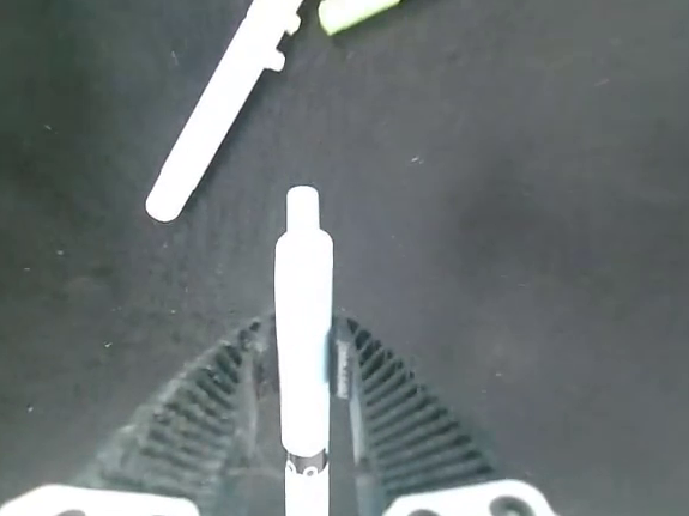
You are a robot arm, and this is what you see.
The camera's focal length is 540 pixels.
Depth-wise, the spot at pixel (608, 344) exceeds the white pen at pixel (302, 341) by 0.096 m.
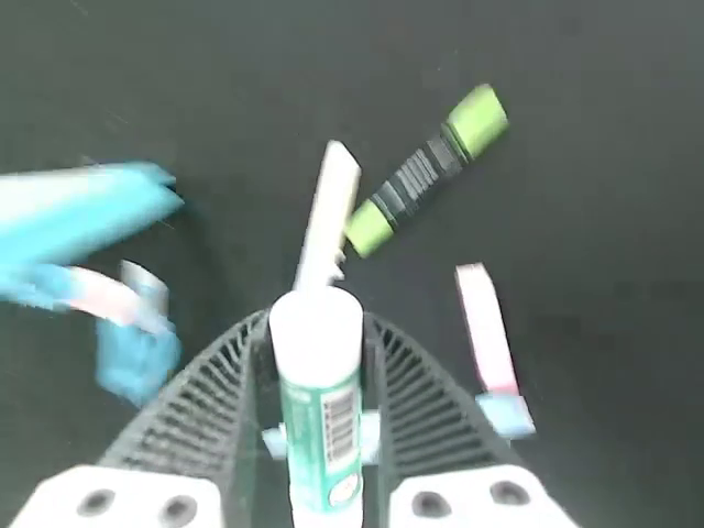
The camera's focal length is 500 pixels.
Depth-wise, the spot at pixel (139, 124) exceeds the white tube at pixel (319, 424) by 0.213 m.
